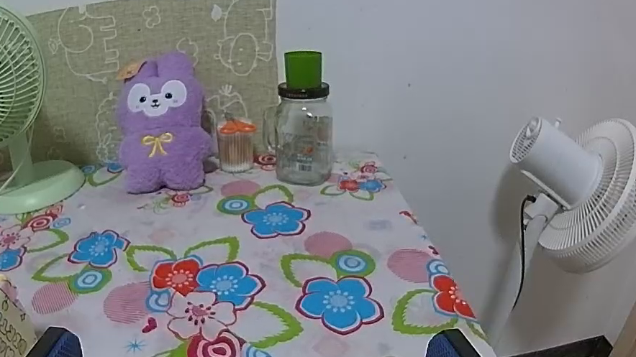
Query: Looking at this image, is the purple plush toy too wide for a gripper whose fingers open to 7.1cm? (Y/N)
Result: Y
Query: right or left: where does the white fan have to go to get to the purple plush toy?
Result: left
